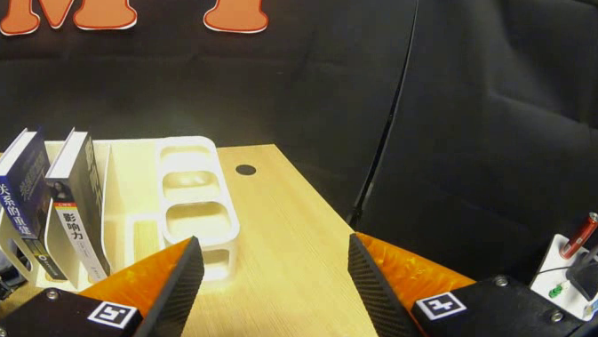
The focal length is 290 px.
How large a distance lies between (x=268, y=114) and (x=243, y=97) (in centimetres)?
11.0

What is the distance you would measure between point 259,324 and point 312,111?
749 mm

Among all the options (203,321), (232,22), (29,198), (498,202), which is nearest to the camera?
(29,198)

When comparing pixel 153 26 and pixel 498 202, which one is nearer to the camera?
pixel 153 26

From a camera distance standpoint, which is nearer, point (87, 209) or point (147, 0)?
point (87, 209)

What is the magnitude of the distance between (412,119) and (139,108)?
0.91 meters

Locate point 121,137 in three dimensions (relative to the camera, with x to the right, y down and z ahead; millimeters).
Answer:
(-514, -86, 713)

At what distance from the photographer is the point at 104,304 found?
69 millimetres

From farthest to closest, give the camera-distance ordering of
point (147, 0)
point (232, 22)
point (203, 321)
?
point (232, 22)
point (147, 0)
point (203, 321)

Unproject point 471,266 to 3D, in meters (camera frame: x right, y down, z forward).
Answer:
(0.677, 0.459, 0.912)

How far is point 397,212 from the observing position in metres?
1.15

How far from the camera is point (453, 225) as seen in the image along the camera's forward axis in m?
0.95

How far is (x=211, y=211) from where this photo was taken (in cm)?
42.2

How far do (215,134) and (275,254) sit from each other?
0.48m

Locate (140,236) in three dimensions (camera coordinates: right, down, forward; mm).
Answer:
(-302, 164, 489)

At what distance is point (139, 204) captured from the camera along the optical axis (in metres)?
0.53

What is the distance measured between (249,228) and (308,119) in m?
0.52

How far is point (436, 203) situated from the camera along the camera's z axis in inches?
39.03

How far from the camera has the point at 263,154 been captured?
86.5 cm

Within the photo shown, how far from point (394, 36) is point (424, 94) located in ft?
0.84

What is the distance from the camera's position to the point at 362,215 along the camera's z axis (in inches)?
51.63

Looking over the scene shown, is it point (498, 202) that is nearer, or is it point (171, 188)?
point (171, 188)

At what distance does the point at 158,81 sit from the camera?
0.66 metres
